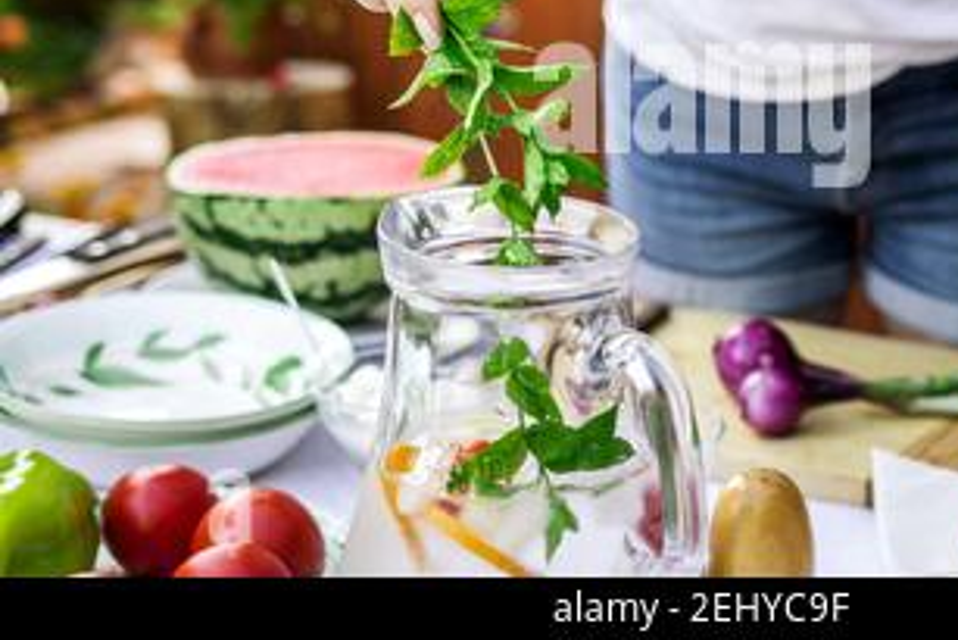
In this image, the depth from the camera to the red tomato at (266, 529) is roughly 1.33 m.
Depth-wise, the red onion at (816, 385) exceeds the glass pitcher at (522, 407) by 0.50 m.
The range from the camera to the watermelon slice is 1.85 m.
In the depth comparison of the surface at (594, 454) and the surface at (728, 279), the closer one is the surface at (594, 454).
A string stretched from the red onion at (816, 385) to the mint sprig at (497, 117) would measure 0.50 m.
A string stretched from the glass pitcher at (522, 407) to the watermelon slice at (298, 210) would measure 0.67 m.
